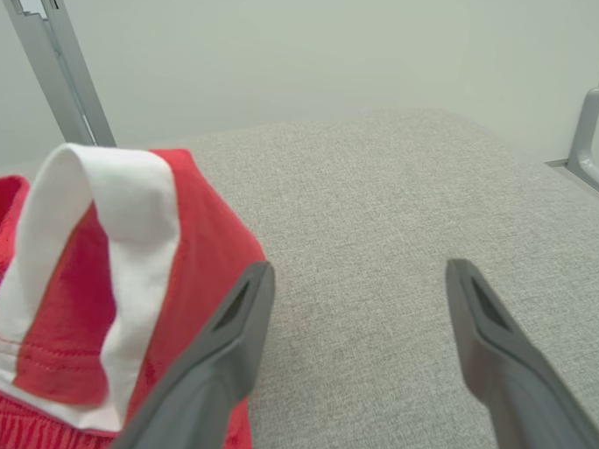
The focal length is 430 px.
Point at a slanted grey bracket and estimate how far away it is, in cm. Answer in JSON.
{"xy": [583, 166], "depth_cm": 99.0}
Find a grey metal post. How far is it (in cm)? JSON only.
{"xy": [42, 24], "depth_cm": 61.4}
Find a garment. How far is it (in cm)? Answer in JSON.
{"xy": [3, 346], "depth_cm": 13.4}
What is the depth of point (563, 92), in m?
0.901
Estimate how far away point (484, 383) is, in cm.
8.1
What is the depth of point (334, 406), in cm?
19.9
